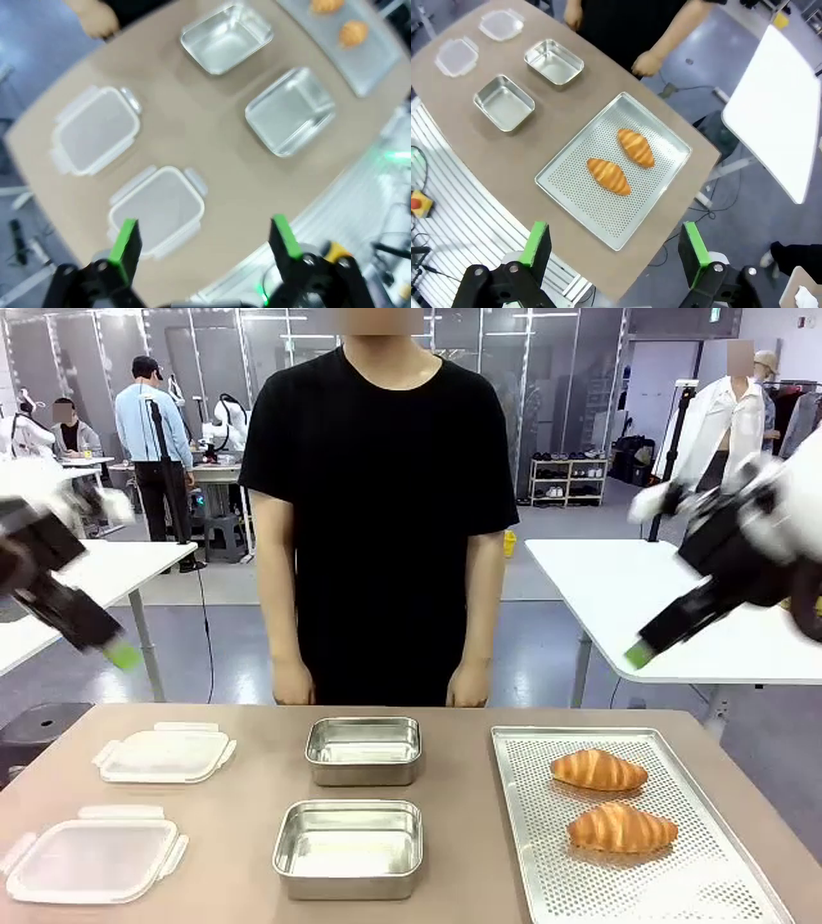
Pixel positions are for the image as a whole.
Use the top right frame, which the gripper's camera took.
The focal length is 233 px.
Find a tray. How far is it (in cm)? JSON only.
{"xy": [623, 215], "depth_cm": 64.6}
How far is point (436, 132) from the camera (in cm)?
71.0
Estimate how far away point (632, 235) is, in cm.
63.5
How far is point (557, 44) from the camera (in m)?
0.70
